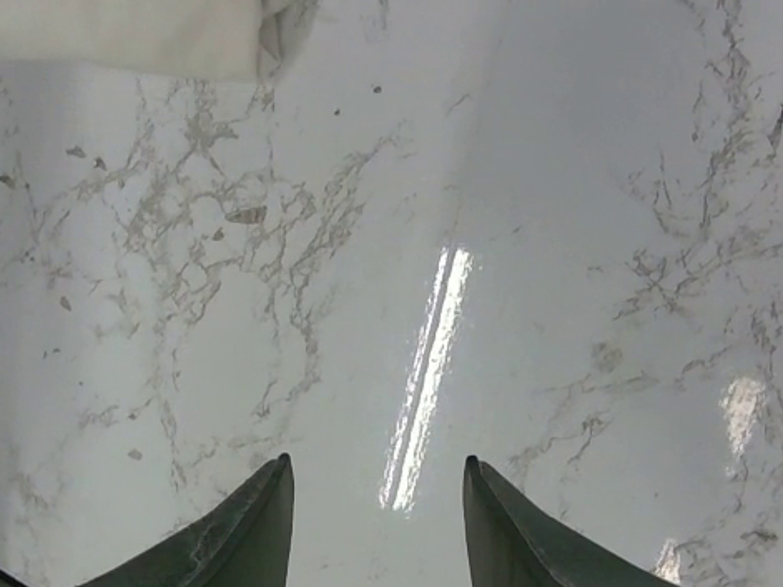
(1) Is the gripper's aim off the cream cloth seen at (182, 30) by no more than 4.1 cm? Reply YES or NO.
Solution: NO
